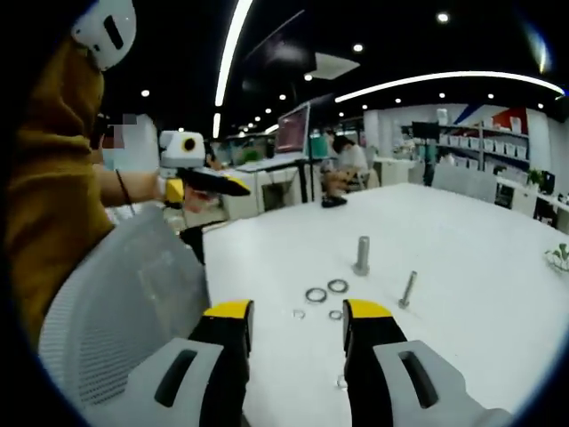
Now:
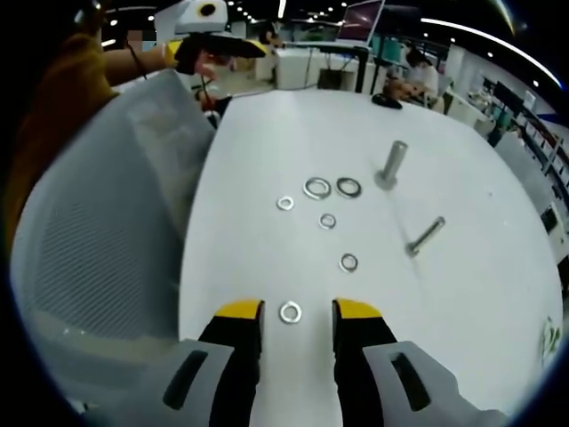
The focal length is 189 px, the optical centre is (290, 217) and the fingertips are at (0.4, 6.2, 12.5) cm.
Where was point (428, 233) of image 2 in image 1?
[409, 285]
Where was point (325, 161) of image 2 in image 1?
[309, 269]
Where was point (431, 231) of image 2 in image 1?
[411, 283]
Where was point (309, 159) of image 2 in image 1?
[297, 274]
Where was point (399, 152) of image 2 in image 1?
[365, 244]
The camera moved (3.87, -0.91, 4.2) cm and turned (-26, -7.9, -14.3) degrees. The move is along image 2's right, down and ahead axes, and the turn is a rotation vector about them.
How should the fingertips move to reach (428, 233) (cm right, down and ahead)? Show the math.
In image 1: (409, 285)
Lens distortion: too large to triangulate
Depth ≈ 14.4 cm
Right of the camera ≈ 13.0 cm
Down from the camera ≈ 1.5 cm
Offset = (right, down, depth) − fingertips = (13.0, 1.5, 14.4) − (0.4, 6.2, 12.5) = (12.6, -4.7, 1.9) cm
Between the fingers? no
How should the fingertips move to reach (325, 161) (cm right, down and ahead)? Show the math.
In image 1: (309, 269)
Lens distortion: too large to triangulate
Depth ≈ 25.9 cm
Right of the camera ≈ 5.1 cm
Down from the camera ≈ -8.0 cm
Offset = (right, down, depth) − fingertips = (5.1, -8.0, 25.9) − (0.4, 6.2, 12.5) = (4.7, -14.2, 13.4) cm
Between the fingers? no
